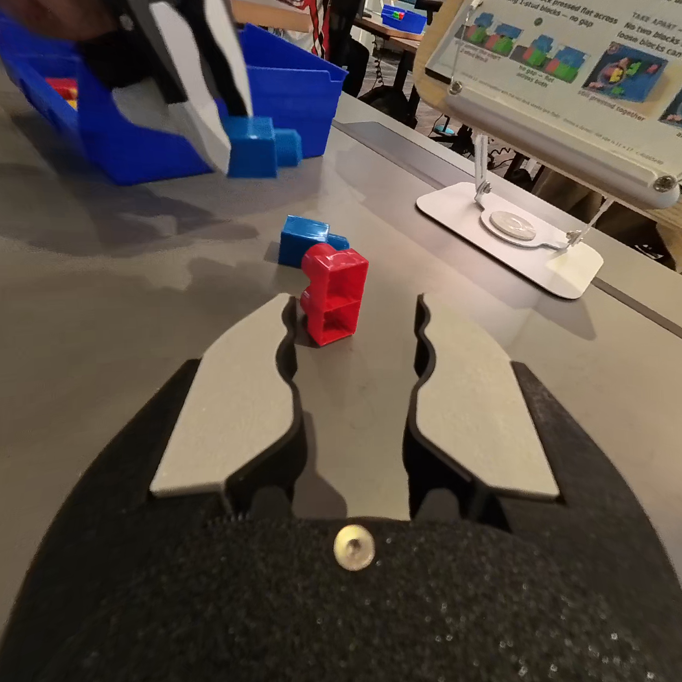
Which lies at the greater depth: the white metal stand at (512,234) or the red two-stud block at (339,294)?
the white metal stand
Compute the depth of the blue bin at (289,91) in camera coordinates.
0.345 metres
I want the one farther from the camera, point (226,428) or point (410,0).
point (410,0)
Of point (383,25) and point (643,73), which one is farther from the camera?
point (383,25)
Tell me the distance between the red two-stud block at (339,294) and the blue bin at (289,91).
0.277 metres
What's farther from the viewpoint: point (54,312) or point (434,103)?
point (434,103)
distance camera point (160,95)
0.194 metres
How long would a straight line from the white metal stand at (512,234) to point (410,0) be?
4.404 metres
